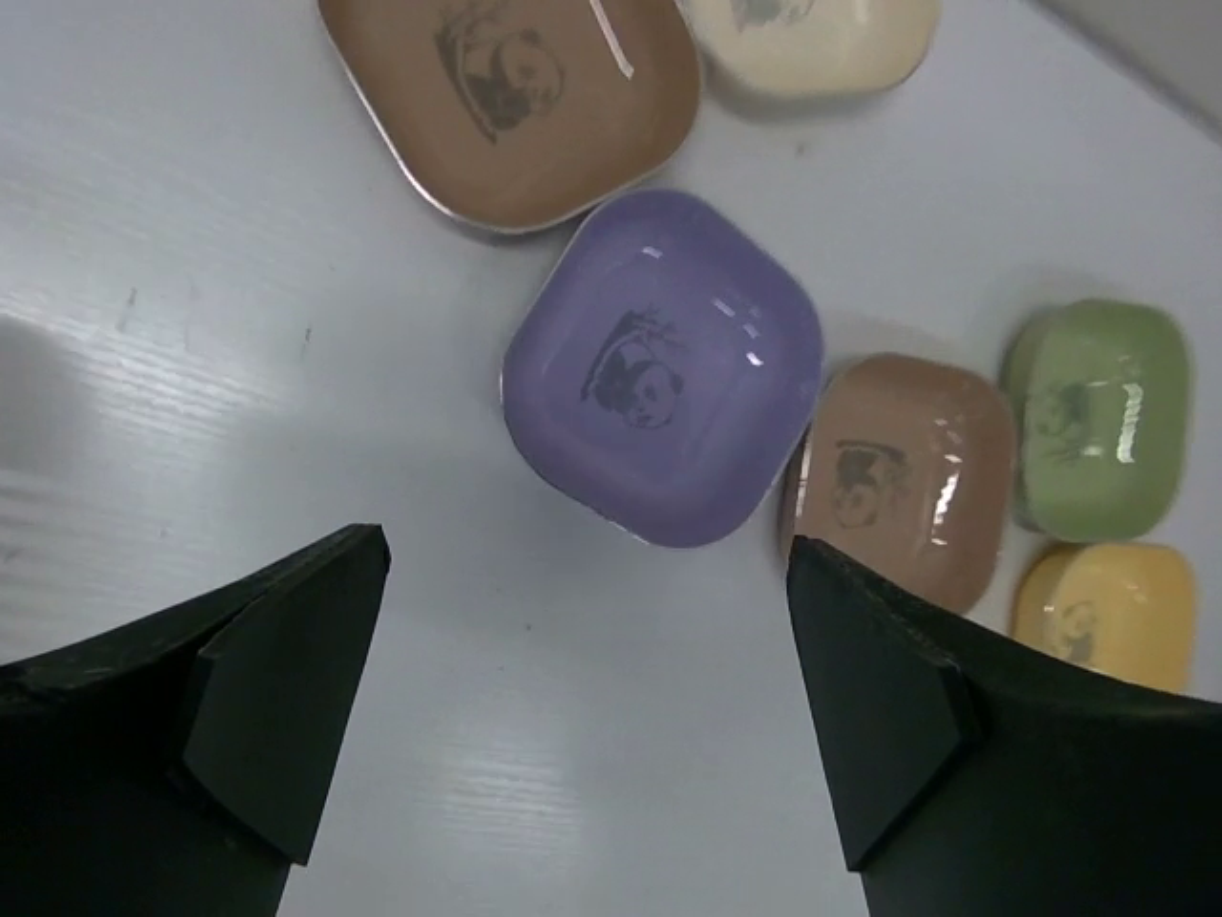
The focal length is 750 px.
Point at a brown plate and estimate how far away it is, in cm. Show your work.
Pixel: (520, 109)
Edge pixels: (373, 116), (694, 116)
Apparent span = 694 - 373 = 321 px
Physical span ~ 13.7 cm
Distance = focal length * physical span / apparent span = 750 * 13.7 / 321 = 32.0 cm
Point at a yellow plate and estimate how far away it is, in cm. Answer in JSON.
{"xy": [1110, 610], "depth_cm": 50.6}
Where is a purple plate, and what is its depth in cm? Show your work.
Pixel: (659, 377)
Edge pixels: (588, 504), (745, 238)
Apparent span = sqrt((745 - 588)**2 + (504 - 238)**2) = 309 px
Physical span ~ 14.4 cm
Distance = focal length * physical span / apparent span = 750 * 14.4 / 309 = 35.0 cm
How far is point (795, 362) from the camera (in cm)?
37.0
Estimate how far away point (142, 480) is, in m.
0.288
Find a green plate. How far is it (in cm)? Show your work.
Pixel: (1096, 383)
Edge pixels: (1096, 300), (1096, 539)
Apparent span = 539 - 300 = 239 px
Physical span ~ 14.6 cm
Distance = focal length * physical span / apparent span = 750 * 14.6 / 239 = 45.8 cm
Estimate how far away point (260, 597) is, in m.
0.104
